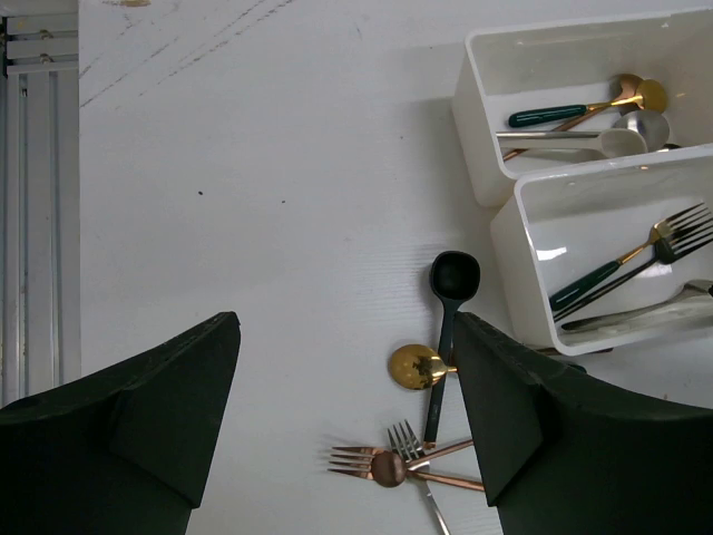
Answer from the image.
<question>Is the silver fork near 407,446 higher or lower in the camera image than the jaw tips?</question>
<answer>In the camera image, the silver fork near 407,446 appears lower than the jaw tips.</answer>
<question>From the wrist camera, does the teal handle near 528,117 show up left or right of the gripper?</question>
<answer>Should be right.</answer>
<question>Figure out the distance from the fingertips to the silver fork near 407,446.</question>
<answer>About 272 mm from the silver fork near 407,446.</answer>
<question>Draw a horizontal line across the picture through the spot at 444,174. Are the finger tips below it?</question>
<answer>Yep.</answer>
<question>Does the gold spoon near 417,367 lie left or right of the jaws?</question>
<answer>Right, I think.</answer>
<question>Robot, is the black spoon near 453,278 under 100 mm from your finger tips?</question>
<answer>nope</answer>
